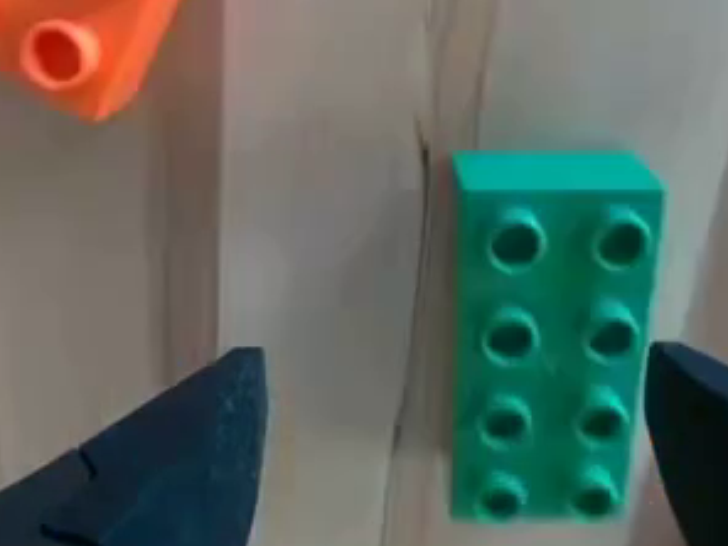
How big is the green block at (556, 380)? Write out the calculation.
Physical size ~ 6.6 cm
Edge pixels: (555, 520), (558, 151)
Apparent size = sqrt((558 - 555)**2 + (520 - 151)**2) = 369 px
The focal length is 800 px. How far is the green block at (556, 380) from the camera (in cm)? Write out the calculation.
Depth = focal length * physical size / apparent size = 800 * 6.6 / 369 = 14.3 cm
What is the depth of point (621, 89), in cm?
13.7
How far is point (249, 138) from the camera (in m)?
0.14
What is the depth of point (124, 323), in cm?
15.2
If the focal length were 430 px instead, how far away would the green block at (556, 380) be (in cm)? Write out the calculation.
Depth = focal length * physical size / apparent size = 430 * 6.6 / 369 = 7.7 cm
